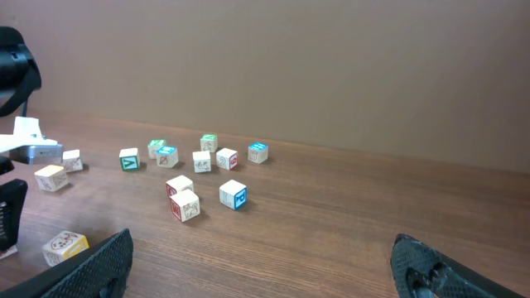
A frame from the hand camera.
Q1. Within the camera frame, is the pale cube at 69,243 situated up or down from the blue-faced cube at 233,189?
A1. down

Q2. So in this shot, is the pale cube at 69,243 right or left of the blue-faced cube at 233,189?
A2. left

